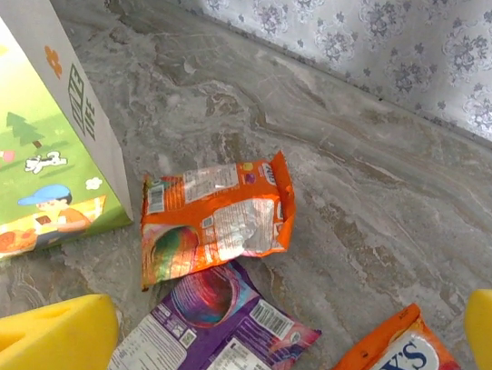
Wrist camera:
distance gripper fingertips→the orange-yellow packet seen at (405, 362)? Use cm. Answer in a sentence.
From the end effector fingertips to the orange-yellow packet seen at (405, 362) it is 24.2 cm.
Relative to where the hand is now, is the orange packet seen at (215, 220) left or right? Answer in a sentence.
For alignment with the orange packet seen at (215, 220), the direction of travel is left.
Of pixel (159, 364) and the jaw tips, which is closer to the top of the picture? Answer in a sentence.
The jaw tips are nearer the top of the picture than pixel (159, 364).
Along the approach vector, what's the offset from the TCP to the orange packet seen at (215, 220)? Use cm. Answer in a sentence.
The approach-axis offset between the TCP and the orange packet seen at (215, 220) is 21.5 cm.
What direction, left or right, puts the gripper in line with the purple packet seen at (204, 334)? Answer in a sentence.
The side of the gripper that the purple packet seen at (204, 334) is on is the left.
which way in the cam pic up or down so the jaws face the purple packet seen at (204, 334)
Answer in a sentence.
To aim directly at the purple packet seen at (204, 334), the end effector must shift, in its own camera frame, down.
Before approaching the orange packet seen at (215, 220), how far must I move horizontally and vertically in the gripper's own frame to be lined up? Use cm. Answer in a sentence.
The alignment correction needed for the orange packet seen at (215, 220) in the end effector's frame is 6.9 cm to the left and 11.0 cm down.
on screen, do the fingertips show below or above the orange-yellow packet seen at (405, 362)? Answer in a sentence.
In the camera image, the fingertips are above the orange-yellow packet seen at (405, 362).
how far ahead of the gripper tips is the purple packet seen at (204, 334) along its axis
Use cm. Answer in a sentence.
Along the tool axis, the purple packet seen at (204, 334) sits beyond the tool tip by 13.5 cm.
